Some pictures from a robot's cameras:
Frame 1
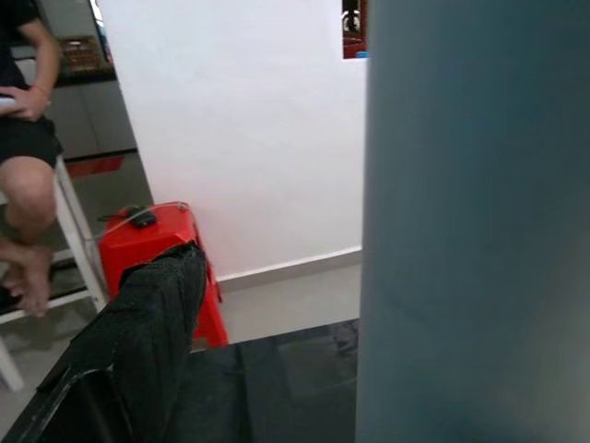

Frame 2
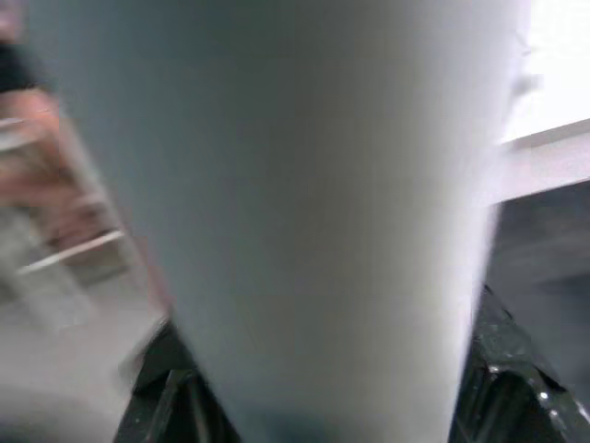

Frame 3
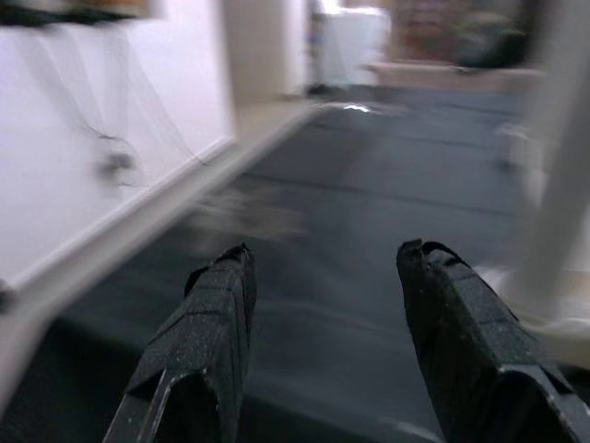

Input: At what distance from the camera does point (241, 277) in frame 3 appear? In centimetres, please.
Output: 8.3
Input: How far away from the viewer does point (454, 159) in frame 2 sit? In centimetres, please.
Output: 4.5
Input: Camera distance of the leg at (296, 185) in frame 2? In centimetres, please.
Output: 4.3
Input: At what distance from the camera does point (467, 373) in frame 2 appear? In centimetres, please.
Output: 6.2
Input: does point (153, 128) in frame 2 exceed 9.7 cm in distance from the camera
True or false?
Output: false
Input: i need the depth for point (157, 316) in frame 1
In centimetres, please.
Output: 7.2
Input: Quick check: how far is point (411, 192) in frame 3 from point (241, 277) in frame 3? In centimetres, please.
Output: 33.9
